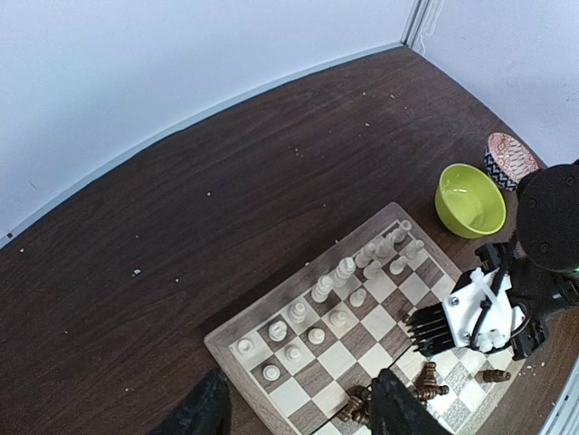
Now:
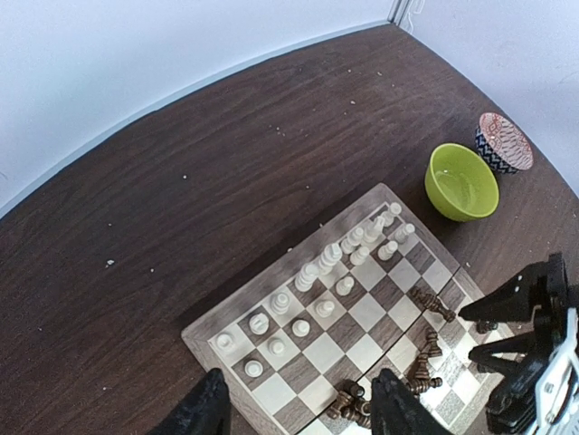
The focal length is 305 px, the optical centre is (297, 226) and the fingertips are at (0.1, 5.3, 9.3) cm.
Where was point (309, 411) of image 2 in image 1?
[322, 414]
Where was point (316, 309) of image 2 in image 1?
[330, 319]
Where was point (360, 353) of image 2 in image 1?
[371, 361]
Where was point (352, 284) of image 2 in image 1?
[365, 296]
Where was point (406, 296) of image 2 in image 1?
[415, 308]
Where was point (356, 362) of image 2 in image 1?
[368, 369]
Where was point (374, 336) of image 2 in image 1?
[385, 345]
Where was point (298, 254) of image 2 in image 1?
[315, 267]
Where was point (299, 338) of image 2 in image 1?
[315, 345]
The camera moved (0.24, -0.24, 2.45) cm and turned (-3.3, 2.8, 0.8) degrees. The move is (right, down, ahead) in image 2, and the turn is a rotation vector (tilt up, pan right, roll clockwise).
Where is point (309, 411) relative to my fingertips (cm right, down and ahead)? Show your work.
Match in image 1: (322, 414)
Lens distortion: too large to triangulate
Estimated depth ≈ 24.9 cm
Right of the camera ≈ 1.1 cm
Down from the camera ≈ 17.3 cm
From the fingertips = (right, down, depth) - fingertips = (1.1, 17.3, 24.9) - (0.1, 5.3, 9.3) = (1.0, 12.0, 15.6) cm
Is that point where the fingertips would close? no
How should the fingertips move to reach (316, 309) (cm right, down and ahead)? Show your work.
Match in image 1: (330, 319)
Lens distortion: too large to triangulate
Estimated depth ≈ 29.0 cm
Right of the camera ≈ 1.8 cm
Down from the camera ≈ 8.1 cm
From the fingertips = (right, down, depth) - fingertips = (1.8, 8.1, 29.0) - (0.1, 5.3, 9.3) = (1.7, 2.8, 19.7) cm
Is that point where the fingertips would close? no
